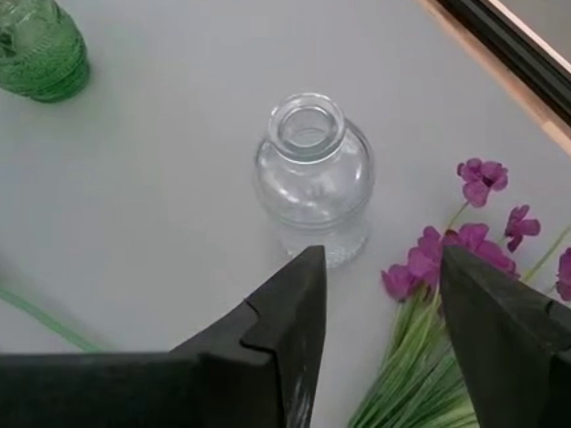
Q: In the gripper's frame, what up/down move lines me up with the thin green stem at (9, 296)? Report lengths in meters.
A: Down by 0.107 meters
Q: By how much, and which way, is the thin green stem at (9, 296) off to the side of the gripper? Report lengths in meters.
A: Left by 0.233 meters
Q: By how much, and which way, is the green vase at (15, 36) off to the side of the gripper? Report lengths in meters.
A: Left by 0.238 meters
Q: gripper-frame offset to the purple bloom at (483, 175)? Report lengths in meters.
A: Right by 0.074 meters, then down by 0.025 meters, then forward by 0.152 meters
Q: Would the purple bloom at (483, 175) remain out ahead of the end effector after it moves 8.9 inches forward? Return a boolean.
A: False
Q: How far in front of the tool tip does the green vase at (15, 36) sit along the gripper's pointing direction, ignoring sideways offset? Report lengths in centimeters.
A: 21.5 centimeters
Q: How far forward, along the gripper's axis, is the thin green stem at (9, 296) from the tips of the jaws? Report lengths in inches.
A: 5.6 inches
